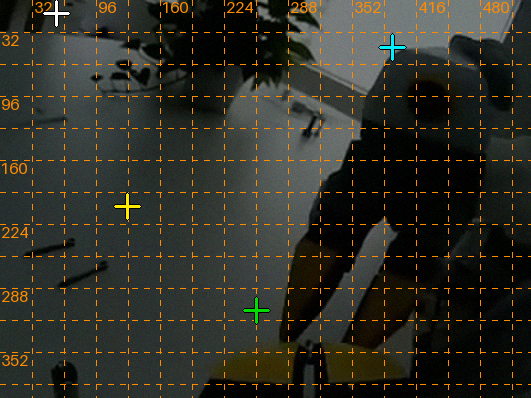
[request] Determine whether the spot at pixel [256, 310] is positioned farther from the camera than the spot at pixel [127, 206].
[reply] nope
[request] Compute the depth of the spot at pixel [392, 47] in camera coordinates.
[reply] approx. 216.8 centimetres
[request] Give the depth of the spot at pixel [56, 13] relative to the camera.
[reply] approx. 238.3 centimetres
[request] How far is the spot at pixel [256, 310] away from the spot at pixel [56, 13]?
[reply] approx. 316.2 centimetres
